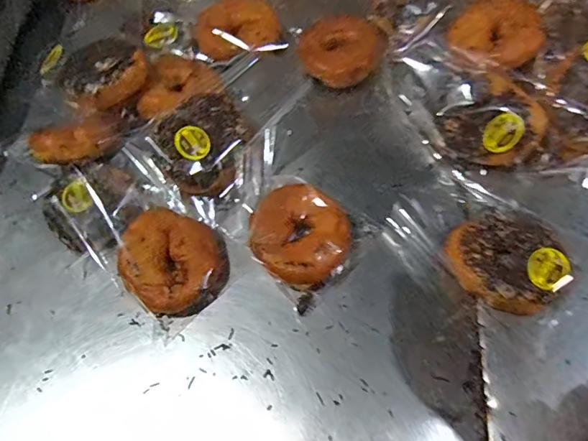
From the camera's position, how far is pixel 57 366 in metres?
0.43

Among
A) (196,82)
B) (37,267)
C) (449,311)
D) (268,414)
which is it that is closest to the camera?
(268,414)

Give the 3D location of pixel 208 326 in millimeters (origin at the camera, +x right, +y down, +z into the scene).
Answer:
(-81, 100, 430)

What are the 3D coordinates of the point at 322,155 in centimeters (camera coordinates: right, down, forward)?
(3.2, -7.2, 50.6)

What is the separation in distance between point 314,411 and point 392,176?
0.841ft

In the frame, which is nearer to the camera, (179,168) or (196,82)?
(179,168)

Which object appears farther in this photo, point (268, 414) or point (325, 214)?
point (325, 214)

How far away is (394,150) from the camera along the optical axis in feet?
1.68

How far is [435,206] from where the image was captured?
1.562 feet

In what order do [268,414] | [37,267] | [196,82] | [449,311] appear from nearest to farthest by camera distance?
[268,414]
[449,311]
[37,267]
[196,82]

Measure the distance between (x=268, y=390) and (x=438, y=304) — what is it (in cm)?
17.7

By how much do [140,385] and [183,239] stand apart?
0.14 meters

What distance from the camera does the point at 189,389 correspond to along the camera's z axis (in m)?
0.40

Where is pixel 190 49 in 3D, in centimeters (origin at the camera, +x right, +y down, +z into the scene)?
(-12.9, -21.3, 56.9)

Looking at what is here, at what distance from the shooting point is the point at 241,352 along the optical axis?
16.39 inches

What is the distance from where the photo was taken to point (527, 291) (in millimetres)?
399

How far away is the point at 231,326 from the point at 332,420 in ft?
0.40

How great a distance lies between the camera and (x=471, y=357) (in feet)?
1.34

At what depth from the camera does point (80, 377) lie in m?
0.42

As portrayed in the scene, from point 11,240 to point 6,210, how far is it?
0.124ft

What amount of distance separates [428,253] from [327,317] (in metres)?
0.12

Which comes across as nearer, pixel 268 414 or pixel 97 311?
pixel 268 414

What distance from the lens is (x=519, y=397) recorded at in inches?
15.49
